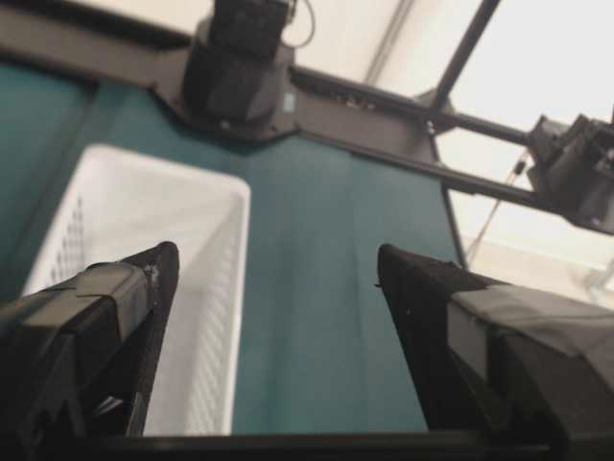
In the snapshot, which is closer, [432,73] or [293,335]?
[293,335]

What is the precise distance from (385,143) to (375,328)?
1.111ft

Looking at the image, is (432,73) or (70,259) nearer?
(70,259)

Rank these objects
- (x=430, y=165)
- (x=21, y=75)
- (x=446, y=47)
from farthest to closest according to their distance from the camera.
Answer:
(x=446, y=47) → (x=430, y=165) → (x=21, y=75)

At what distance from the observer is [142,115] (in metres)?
0.719

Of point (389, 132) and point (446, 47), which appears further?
point (446, 47)

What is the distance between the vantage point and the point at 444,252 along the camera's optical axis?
715 millimetres

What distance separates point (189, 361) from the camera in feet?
1.687

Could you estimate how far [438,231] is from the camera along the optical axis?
741 mm

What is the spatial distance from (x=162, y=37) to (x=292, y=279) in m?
0.438

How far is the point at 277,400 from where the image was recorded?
50.3 centimetres

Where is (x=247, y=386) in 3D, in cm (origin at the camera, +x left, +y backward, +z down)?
(4.0, -50.3, 13.2)

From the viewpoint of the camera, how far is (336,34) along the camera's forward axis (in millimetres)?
1359

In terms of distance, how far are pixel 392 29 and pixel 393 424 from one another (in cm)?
102.9

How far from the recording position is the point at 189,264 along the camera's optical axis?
577 mm

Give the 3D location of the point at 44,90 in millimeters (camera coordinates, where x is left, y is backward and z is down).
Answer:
(290, -703, -157)

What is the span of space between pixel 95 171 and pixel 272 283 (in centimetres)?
19.6

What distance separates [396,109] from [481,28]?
0.541 ft

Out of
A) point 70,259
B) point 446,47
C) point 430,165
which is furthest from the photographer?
point 446,47

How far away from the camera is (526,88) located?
1.463m

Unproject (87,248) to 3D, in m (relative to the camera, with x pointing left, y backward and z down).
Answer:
(0.182, -0.533, 0.019)

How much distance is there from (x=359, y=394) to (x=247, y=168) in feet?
0.984

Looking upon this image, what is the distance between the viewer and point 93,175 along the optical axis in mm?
507
